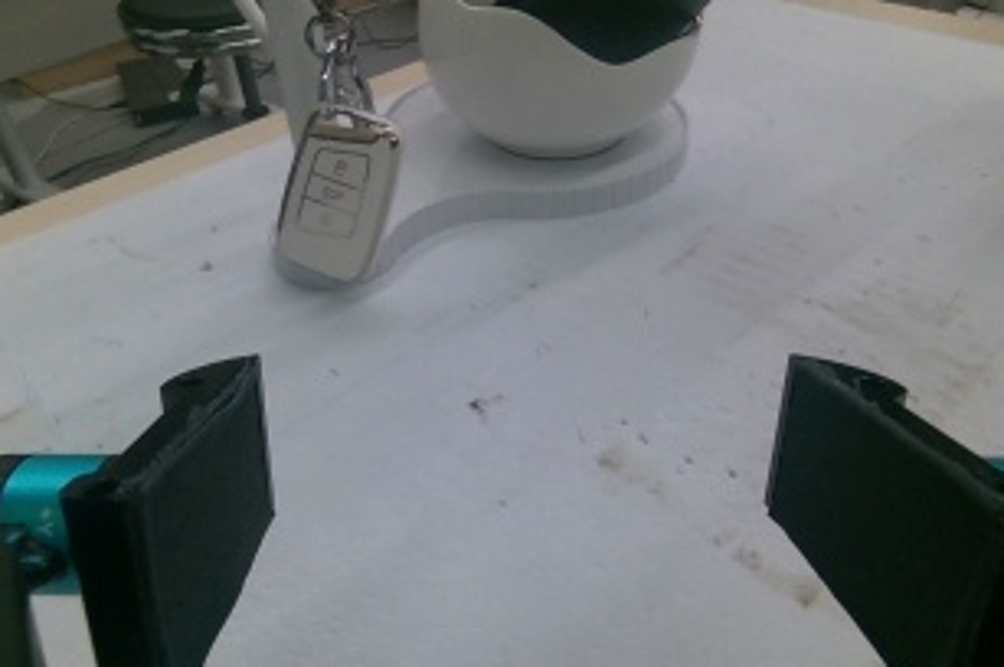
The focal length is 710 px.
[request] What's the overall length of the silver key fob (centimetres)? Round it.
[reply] Approximately 7 cm
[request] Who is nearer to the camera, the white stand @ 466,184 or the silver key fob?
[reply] The silver key fob
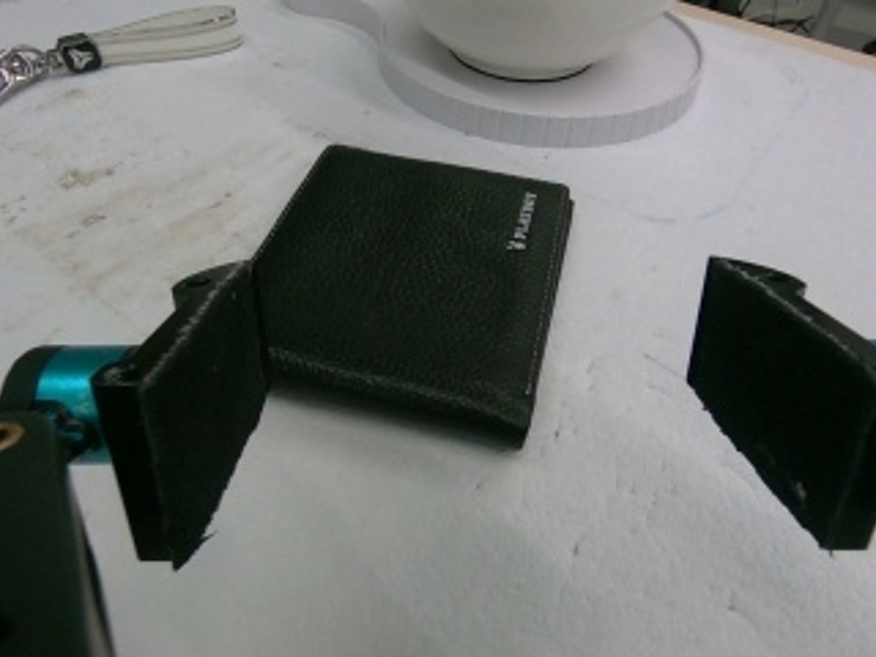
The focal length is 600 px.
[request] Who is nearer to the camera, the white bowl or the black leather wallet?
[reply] The black leather wallet
